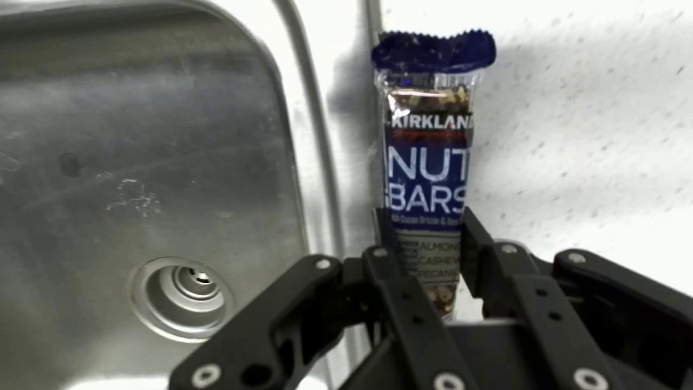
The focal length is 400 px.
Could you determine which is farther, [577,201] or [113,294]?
[113,294]

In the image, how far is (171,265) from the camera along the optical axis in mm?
427

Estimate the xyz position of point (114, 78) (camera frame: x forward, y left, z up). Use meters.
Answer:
(0.318, 0.190, 0.090)

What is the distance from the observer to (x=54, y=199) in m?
0.373

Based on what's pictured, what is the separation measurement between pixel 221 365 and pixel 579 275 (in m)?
0.101

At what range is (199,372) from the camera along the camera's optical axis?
81 mm

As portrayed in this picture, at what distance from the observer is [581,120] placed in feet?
0.622

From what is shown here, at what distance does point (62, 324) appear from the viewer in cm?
44.8

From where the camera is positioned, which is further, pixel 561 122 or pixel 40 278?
pixel 40 278

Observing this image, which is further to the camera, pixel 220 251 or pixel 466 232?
pixel 220 251

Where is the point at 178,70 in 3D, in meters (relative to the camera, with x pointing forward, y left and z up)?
(0.312, 0.135, 0.095)

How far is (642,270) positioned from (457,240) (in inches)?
5.81

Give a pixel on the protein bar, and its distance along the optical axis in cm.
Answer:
(428,173), 14.5 cm

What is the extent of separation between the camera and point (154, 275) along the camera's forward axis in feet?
1.407

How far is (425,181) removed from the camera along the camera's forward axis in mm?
146

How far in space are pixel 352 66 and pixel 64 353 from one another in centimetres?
51.1

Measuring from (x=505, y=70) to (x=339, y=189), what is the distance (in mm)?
98

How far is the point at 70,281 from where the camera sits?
16.54 inches
